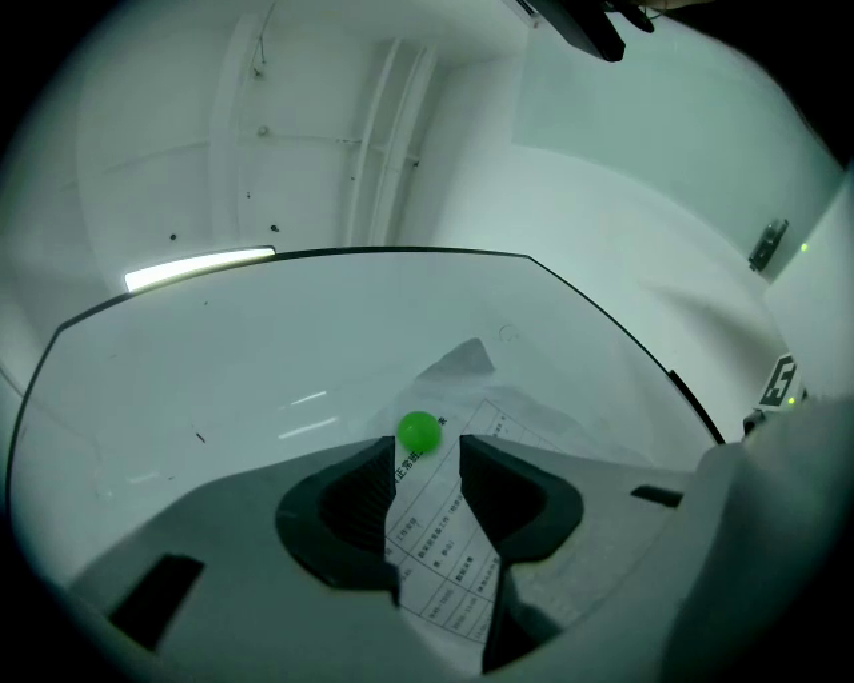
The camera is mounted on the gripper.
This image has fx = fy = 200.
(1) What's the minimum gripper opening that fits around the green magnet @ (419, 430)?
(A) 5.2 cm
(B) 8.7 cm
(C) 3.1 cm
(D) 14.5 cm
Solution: (C)
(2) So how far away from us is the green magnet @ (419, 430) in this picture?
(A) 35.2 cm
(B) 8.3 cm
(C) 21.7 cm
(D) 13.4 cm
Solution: (D)
